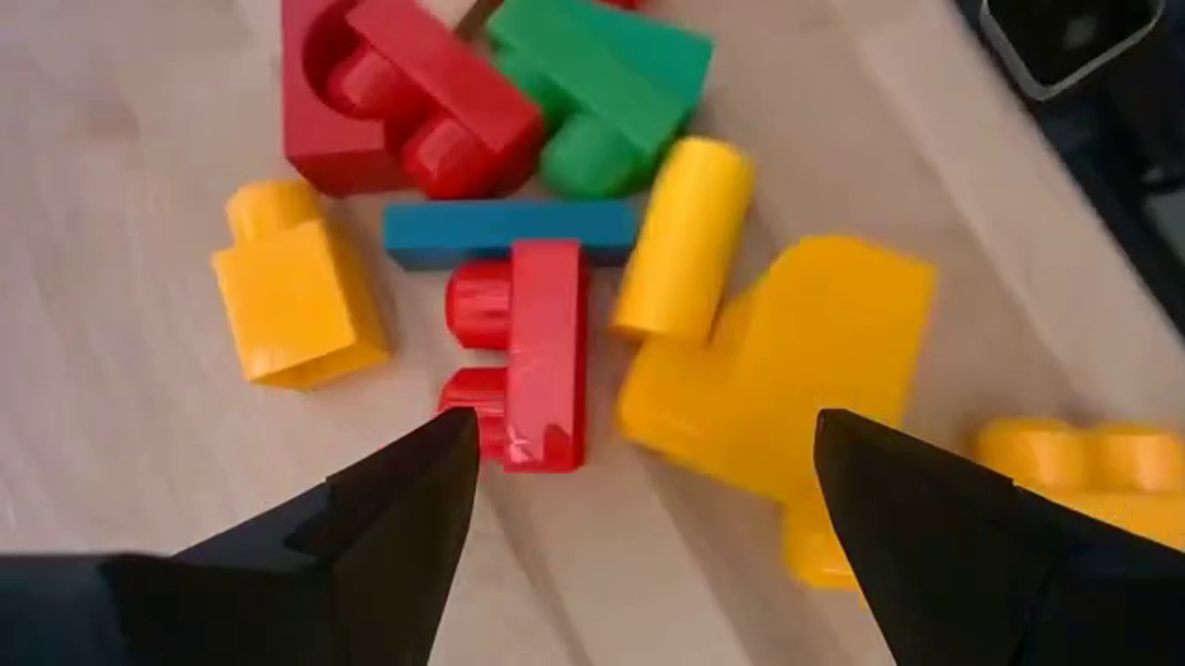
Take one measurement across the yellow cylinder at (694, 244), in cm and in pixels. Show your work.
Real size ≈ 2.9 cm
Endpoints: (641, 227), (734, 258)
Size in pixels = √((734 - 641)² + (258 - 227)²) = 98 px
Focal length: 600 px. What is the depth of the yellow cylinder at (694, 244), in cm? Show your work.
Distance = focal length · real size / size in pixels = 600 · 2.9 / 98 = 17.8 cm
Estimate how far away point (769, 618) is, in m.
0.180
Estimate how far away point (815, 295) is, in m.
0.134
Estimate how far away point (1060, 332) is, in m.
0.203
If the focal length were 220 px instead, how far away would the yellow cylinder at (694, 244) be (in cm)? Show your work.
Distance = focal length · real size / size in pixels = 220 · 2.9 / 98 = 6.5 cm
